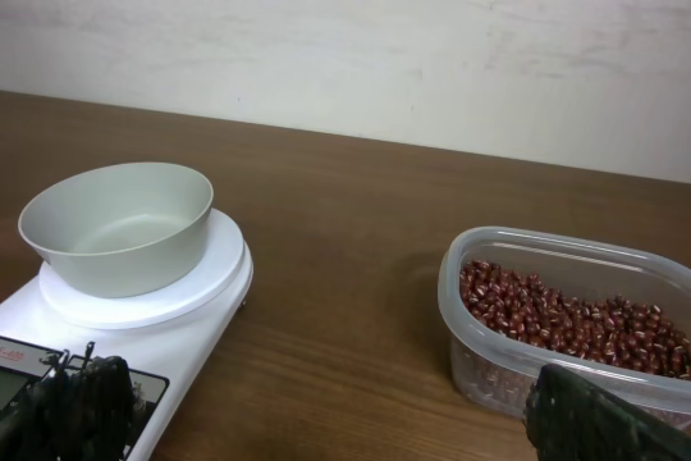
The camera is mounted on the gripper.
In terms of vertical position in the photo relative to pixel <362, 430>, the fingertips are further up.
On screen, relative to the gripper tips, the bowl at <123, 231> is higher.
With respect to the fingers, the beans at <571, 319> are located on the right.
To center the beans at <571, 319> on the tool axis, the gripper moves 5.7 inches right and 3.4 inches down.
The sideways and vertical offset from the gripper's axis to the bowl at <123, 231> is 6.8 inches left and 2.6 inches down.
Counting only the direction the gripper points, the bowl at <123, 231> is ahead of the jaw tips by 8.9 inches.
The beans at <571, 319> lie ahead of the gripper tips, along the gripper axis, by 5.5 inches.
